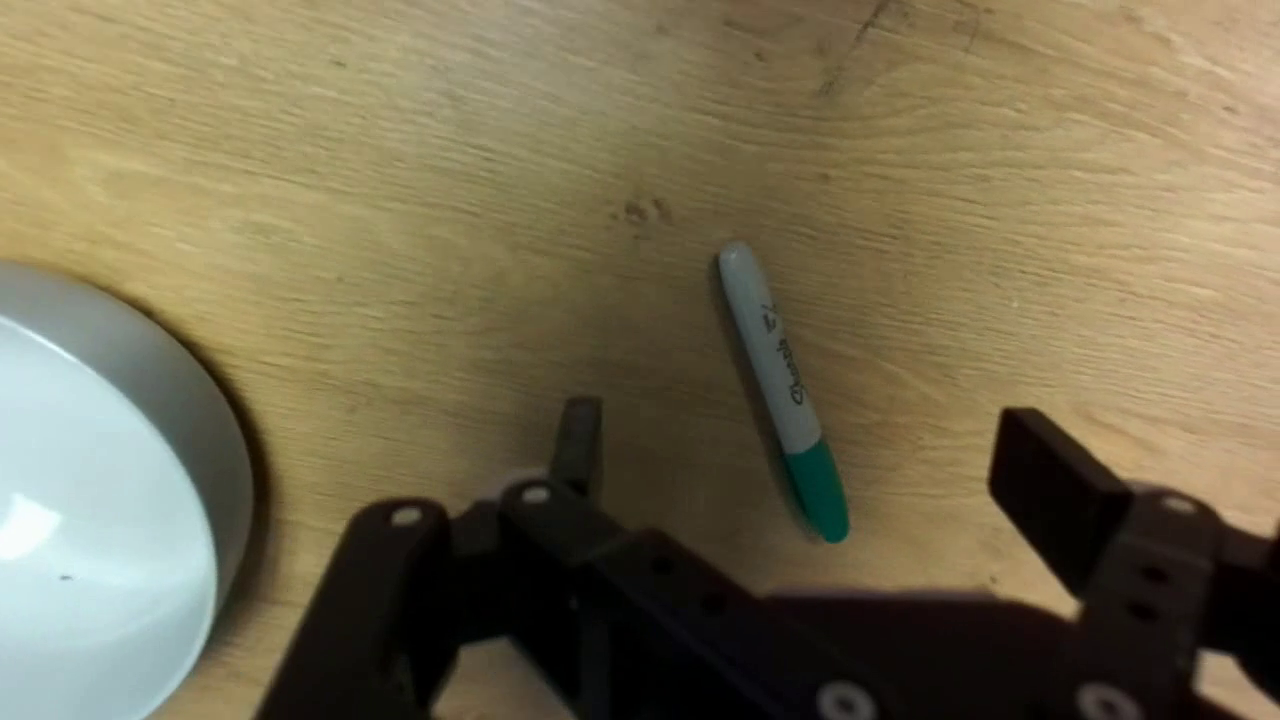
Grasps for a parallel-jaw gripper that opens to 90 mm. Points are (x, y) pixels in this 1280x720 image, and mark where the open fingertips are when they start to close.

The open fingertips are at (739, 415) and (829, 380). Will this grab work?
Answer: Yes

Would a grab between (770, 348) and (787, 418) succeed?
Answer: No

